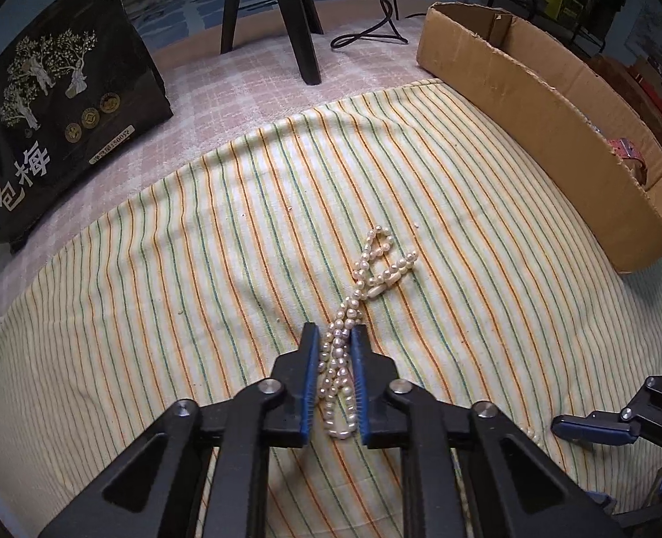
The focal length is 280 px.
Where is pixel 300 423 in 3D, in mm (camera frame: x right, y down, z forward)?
(-8, 41, 66)

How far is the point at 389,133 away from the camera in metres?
0.157

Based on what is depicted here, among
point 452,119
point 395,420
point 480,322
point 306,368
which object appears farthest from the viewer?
point 452,119

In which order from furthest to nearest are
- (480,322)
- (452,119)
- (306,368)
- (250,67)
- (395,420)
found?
(250,67) > (452,119) > (480,322) > (306,368) > (395,420)

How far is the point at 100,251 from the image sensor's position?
0.132 meters

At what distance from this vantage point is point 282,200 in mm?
141

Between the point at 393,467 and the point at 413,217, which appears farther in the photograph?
the point at 413,217

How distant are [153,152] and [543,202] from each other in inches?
10.91

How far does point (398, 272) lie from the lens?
0.424 feet

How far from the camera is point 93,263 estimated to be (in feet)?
0.424

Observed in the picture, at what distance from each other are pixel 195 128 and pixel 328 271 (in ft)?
0.478

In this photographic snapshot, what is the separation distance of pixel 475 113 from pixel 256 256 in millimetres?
190

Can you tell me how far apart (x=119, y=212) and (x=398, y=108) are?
201mm

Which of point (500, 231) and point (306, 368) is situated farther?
point (500, 231)

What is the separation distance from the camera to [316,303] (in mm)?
125

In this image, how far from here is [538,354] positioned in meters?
0.113

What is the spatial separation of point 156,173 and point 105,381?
13.5 cm

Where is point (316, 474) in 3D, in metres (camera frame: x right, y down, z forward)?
(-0.007, 0.090, 0.099)

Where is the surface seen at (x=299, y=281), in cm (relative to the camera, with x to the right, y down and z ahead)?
(-1.4, 0.6, 12.8)

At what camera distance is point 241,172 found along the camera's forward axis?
14.7cm

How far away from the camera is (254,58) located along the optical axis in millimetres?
202

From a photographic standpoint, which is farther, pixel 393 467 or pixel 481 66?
pixel 481 66

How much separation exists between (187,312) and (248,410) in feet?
0.249
